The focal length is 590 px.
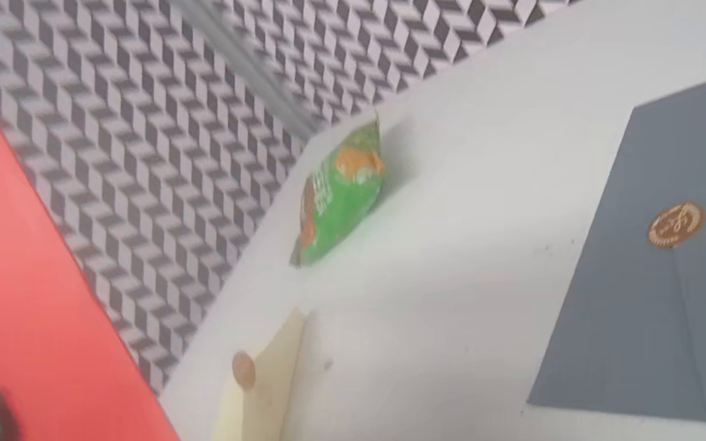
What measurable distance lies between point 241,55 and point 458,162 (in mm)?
455

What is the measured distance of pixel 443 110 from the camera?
0.60 meters

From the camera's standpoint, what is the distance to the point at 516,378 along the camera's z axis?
1.088ft

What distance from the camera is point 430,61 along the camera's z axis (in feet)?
2.43

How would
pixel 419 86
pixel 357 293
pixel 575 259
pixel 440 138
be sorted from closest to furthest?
pixel 575 259
pixel 357 293
pixel 440 138
pixel 419 86

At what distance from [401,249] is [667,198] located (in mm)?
199

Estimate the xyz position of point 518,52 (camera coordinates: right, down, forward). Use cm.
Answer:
(14.3, -13.4, 57.2)

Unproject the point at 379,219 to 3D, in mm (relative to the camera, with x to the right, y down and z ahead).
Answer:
(23, 3, 554)

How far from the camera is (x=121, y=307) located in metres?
0.73

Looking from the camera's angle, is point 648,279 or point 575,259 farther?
point 575,259

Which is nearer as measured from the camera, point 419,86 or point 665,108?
point 665,108

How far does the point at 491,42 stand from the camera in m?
0.68

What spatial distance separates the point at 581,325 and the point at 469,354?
0.223 feet

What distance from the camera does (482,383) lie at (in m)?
0.35

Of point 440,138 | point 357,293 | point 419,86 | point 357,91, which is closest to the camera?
point 357,293

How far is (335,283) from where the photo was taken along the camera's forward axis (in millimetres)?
534

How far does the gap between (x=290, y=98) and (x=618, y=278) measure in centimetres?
62.9

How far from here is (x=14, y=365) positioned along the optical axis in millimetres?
157

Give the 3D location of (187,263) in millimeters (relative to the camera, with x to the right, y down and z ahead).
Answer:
(-226, 58, 790)

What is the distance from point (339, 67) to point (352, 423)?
1.723 ft

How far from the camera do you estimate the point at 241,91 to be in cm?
87.6

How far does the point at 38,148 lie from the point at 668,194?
647 millimetres

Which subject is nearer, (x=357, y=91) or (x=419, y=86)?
(x=419, y=86)
